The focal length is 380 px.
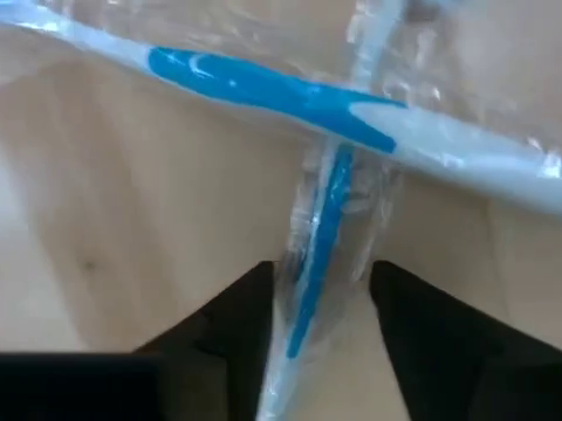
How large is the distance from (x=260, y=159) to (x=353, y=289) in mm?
38

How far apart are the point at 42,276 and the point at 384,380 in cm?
9.4

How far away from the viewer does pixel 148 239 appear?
0.317ft

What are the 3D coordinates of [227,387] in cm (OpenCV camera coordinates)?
(-0.8, 2.8, 5.9)

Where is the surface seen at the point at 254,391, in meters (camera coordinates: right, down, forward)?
(-0.005, 0.038, 0.079)

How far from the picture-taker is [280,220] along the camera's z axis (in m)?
0.09

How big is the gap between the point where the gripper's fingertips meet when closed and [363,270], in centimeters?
2.0

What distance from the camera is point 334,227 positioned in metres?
0.09

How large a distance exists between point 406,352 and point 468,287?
0.02 meters

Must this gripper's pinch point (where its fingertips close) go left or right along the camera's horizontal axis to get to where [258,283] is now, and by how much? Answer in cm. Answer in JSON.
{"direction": "left", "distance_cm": 1.8}

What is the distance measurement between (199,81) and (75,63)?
0.03 metres

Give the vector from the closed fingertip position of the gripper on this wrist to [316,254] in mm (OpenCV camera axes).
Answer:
(-5, -8, -19)

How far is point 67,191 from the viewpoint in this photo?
0.315 ft

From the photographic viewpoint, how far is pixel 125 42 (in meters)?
0.08

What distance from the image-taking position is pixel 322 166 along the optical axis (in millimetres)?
84

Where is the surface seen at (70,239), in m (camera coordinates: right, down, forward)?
(-0.054, 0.007, 0.099)

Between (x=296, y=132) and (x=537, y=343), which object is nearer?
(x=537, y=343)

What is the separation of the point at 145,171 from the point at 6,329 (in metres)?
0.06

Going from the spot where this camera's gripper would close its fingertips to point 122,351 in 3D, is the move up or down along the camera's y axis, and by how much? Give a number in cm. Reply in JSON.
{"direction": "down", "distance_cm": 2.0}

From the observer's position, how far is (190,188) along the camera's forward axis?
0.295 ft

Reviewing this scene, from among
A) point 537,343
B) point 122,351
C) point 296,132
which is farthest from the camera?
point 122,351

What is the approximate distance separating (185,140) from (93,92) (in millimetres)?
23

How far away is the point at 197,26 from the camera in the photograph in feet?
0.27

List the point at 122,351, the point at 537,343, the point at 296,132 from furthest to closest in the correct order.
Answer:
the point at 122,351 > the point at 296,132 > the point at 537,343

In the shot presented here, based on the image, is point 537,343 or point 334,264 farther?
point 334,264

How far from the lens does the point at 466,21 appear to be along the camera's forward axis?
0.251ft
